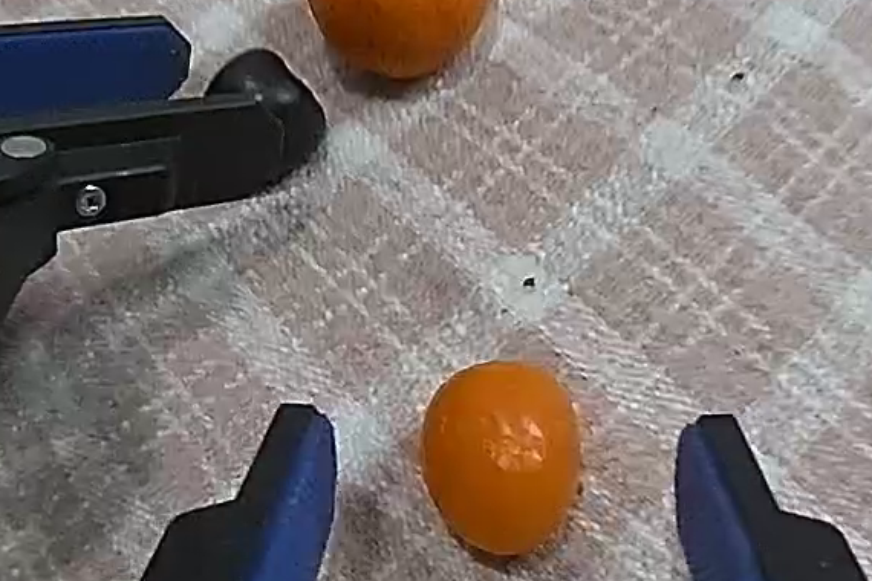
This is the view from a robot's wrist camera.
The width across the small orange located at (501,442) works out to 2 centimetres.
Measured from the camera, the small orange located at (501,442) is 13 centimetres away.
